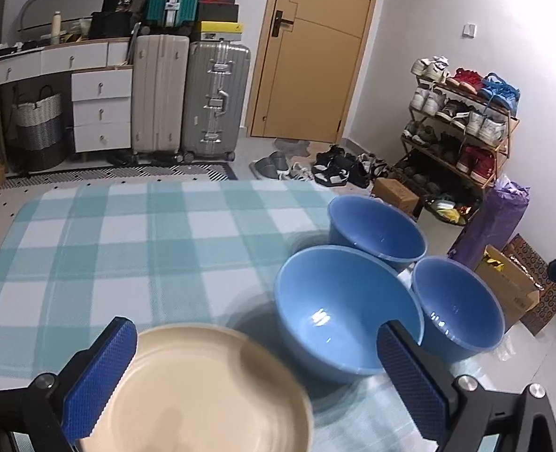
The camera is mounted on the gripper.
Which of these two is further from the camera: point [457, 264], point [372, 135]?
point [372, 135]
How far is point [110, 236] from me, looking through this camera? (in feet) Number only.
1.6
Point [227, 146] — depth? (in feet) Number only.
7.0
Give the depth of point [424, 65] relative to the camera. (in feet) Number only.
5.6
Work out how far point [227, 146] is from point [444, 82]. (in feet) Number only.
5.6
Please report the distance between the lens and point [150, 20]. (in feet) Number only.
4.7
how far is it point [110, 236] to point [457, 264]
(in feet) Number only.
2.2
